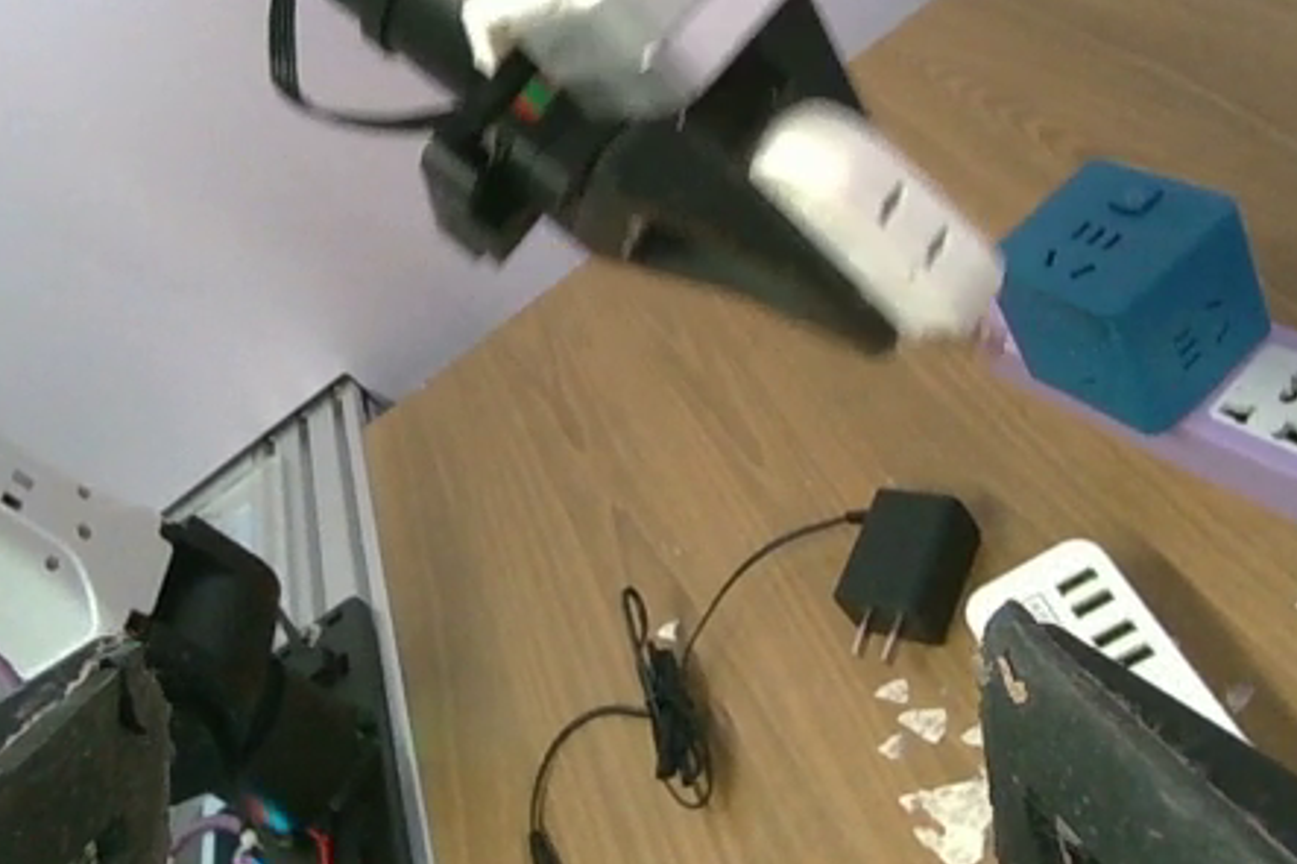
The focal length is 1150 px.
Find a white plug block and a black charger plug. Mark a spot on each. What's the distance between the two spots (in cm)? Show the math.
White plug block: pixel (824, 165), depth ~ 22.4 cm
Black charger plug: pixel (914, 546), depth ~ 40.8 cm
Difference in the image plane ~ 13.5 cm
Depth difference = 40.8 - 22.4 = 18.4 cm
Distance = sqrt(difference in the image plane**2 + depth difference**2) = sqrt(13.5**2 + 18.4**2) = 22.8 cm
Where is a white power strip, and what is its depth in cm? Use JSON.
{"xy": [1073, 587], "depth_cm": 36.0}
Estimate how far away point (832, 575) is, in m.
0.45
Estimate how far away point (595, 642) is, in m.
0.50
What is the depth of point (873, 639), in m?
0.42
